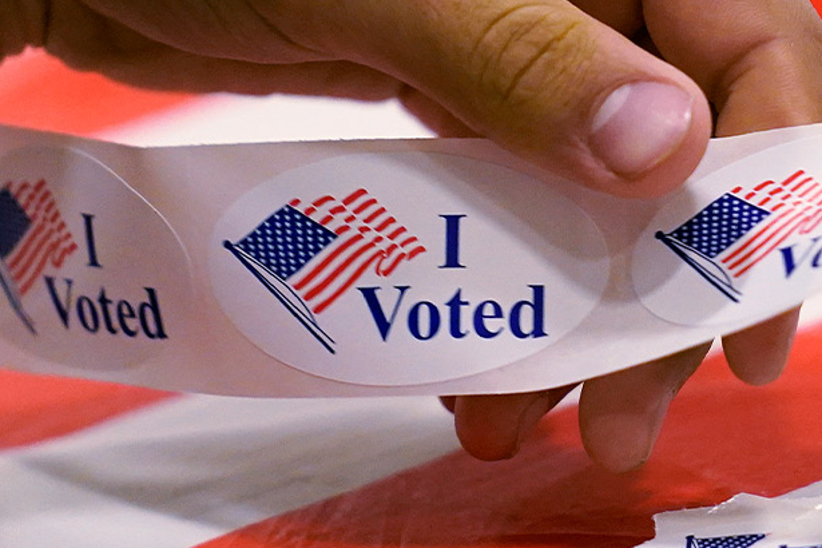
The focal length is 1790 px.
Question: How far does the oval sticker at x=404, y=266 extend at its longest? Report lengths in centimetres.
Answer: 5.0

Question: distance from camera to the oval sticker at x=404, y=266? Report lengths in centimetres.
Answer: 22.4

